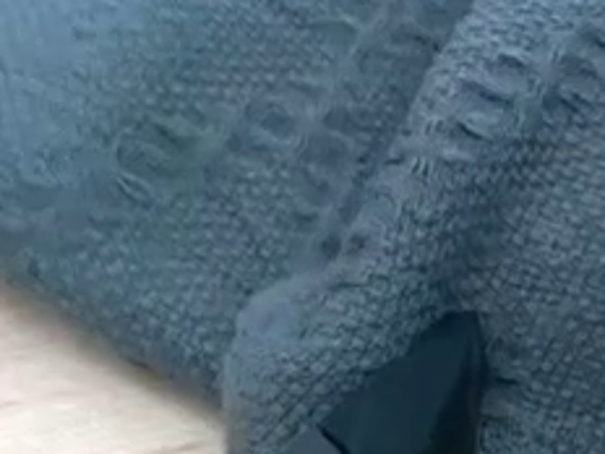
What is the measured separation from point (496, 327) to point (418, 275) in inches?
0.49

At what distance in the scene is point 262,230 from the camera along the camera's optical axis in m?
0.13

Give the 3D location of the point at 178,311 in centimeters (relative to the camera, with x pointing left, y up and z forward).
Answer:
(1.6, -1.2, 12.5)

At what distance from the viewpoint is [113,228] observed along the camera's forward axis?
0.13m

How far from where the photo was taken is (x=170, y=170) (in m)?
0.13

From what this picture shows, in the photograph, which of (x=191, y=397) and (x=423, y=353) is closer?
(x=423, y=353)

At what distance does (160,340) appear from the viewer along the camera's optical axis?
125mm

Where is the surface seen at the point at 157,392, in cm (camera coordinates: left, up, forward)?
(1.9, -2.3, 12.7)

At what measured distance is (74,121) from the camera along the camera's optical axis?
0.14 metres

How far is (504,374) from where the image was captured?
0.11 m

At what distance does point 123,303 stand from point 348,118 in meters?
0.04

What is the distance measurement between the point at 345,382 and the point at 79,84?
0.217ft

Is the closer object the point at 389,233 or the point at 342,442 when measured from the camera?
the point at 342,442

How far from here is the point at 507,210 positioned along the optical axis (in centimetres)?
11.4

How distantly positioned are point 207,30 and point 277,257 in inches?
1.60

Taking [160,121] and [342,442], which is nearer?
[342,442]

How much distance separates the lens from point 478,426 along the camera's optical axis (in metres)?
0.10

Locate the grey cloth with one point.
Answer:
[447,84]
